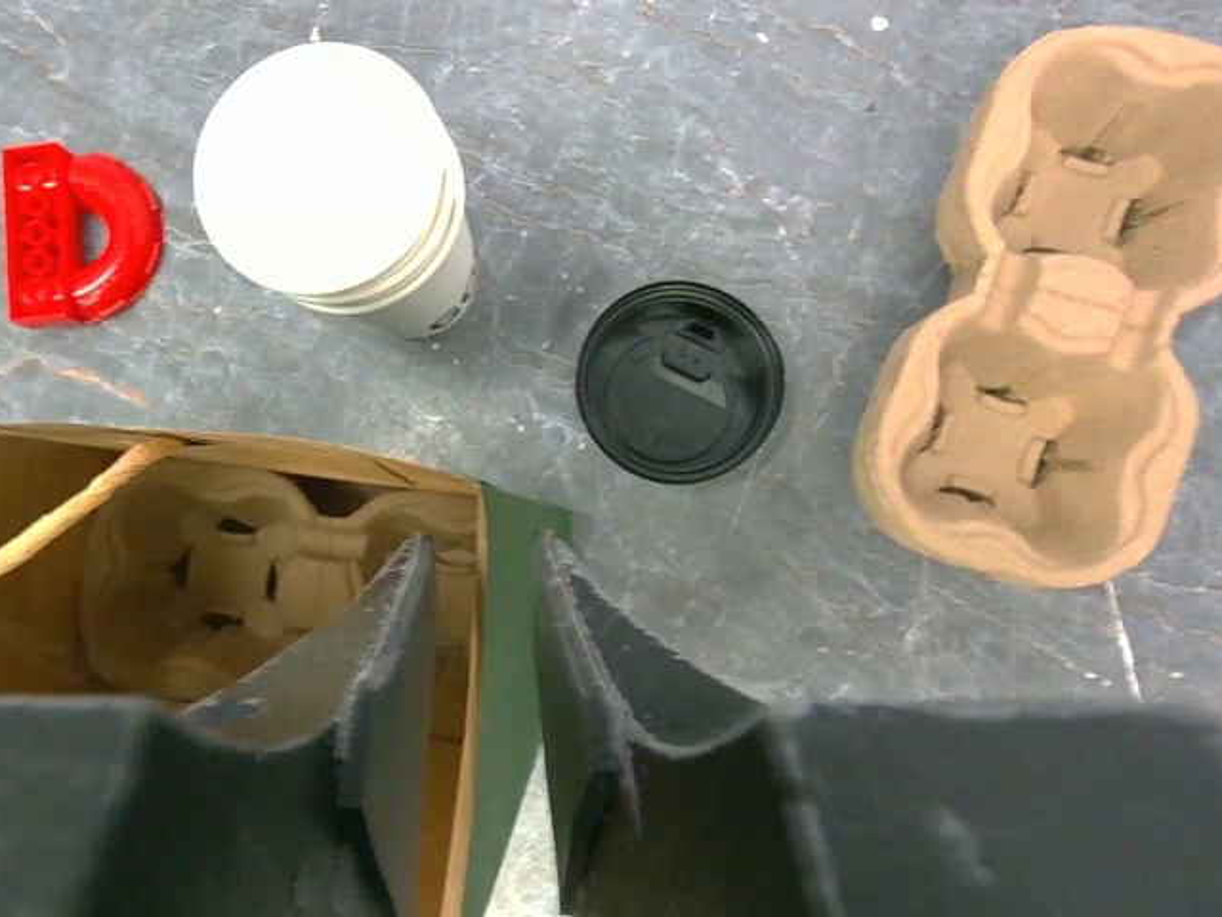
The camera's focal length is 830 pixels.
Would the round black lid make it through a 44 millimeters-wide passage?
Answer: no
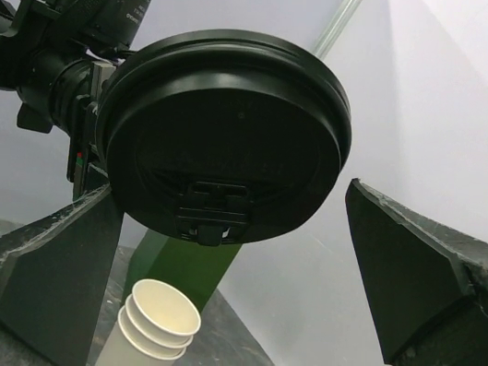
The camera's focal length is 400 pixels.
Would the black lid make it through a 50 millimeters-wide passage?
Answer: no
